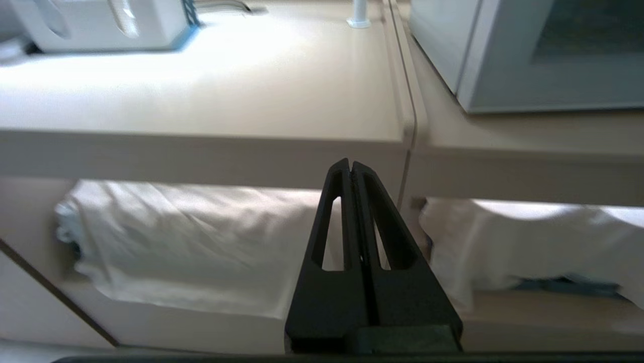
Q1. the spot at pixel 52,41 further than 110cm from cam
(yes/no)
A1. no

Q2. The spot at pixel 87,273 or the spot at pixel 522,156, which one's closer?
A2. spot at pixel 522,156

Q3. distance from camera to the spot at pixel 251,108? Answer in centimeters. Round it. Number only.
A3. 49

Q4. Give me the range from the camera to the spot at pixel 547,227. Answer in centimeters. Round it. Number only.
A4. 67

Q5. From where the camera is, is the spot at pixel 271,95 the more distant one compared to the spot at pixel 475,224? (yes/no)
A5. no

